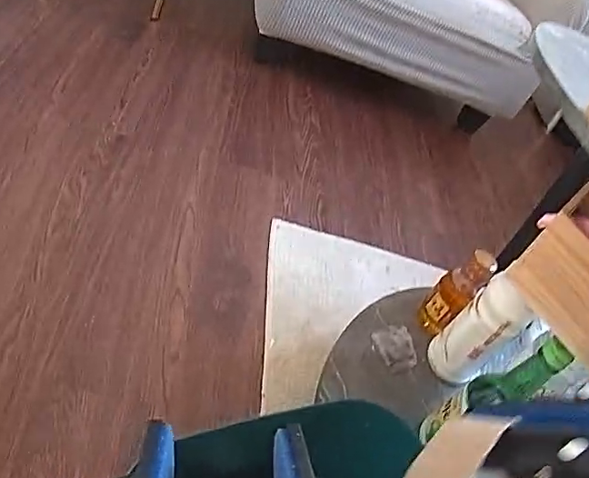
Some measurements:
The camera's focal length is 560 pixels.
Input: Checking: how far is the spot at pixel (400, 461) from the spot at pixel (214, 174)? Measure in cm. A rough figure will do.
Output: 65 cm.
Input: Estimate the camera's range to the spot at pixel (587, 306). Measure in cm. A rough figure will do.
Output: 39 cm.
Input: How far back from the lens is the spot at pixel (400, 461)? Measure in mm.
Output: 379 mm.
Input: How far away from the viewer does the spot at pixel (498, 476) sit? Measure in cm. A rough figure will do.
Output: 16 cm.
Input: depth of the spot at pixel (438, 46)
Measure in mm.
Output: 1153 mm.
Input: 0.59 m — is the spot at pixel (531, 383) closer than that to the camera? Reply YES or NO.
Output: YES.
